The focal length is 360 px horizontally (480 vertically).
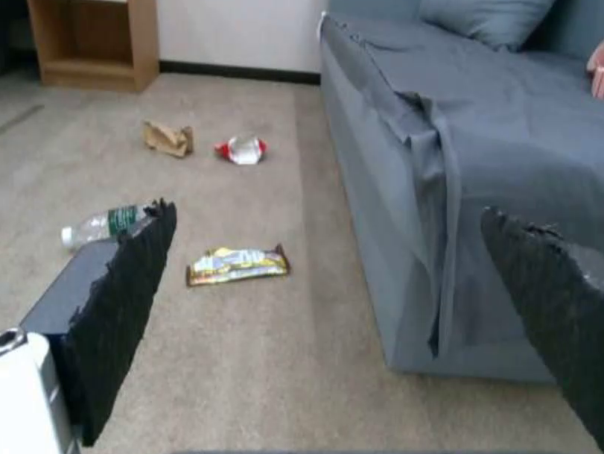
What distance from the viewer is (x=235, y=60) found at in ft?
6.01

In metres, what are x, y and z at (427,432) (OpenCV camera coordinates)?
(0.180, 0.221, 0.528)

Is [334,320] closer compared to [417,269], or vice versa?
[417,269]

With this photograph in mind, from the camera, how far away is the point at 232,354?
0.60 m

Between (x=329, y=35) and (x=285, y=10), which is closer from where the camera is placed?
(x=329, y=35)

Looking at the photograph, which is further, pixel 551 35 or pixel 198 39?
pixel 198 39

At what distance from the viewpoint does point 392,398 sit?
563mm

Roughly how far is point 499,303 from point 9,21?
189.2cm

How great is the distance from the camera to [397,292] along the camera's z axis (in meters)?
0.55

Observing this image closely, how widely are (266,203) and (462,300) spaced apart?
23.69 inches

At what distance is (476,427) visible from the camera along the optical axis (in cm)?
53.7

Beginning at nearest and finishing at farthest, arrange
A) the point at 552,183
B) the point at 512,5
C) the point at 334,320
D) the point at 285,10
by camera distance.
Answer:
1. the point at 552,183
2. the point at 334,320
3. the point at 512,5
4. the point at 285,10

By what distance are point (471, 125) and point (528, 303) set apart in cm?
40.2

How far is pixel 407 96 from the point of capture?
55.0cm

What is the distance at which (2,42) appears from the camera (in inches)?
57.46

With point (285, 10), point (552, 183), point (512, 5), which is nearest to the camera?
point (552, 183)

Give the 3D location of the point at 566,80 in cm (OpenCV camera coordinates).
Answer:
(56.4, -23.4, 77.7)

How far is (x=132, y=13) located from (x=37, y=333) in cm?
168.7

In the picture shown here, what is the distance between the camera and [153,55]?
1.70 metres

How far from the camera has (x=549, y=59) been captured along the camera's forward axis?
0.98 meters

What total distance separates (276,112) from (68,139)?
75.5 cm

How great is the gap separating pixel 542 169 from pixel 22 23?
190.7cm

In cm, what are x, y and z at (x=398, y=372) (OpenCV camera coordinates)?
(15.7, 17.7, 59.8)
